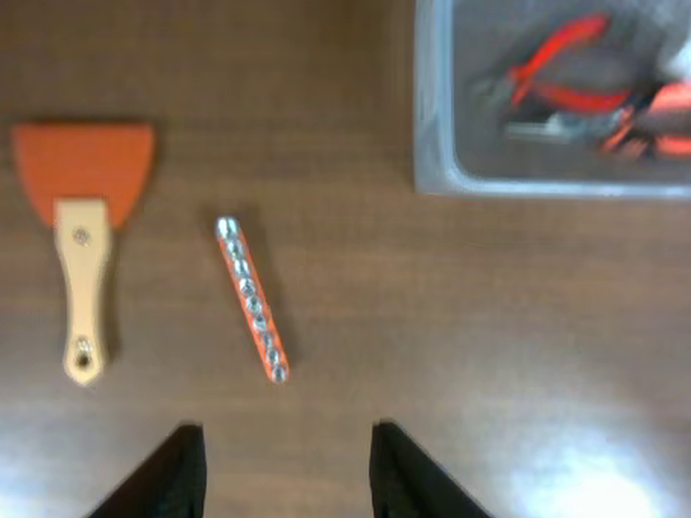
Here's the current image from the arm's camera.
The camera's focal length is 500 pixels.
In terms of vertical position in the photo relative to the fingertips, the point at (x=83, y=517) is further down.
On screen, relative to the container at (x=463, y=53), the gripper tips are lower.
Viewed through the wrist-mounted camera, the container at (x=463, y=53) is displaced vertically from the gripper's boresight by 2.3 in up.
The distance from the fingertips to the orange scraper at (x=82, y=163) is 12.2 in.
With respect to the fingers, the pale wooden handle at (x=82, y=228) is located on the left.
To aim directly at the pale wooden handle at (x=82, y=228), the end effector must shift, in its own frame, down.
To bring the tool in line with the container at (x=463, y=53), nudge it right.
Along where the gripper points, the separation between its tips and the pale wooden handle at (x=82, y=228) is 9.9 in.
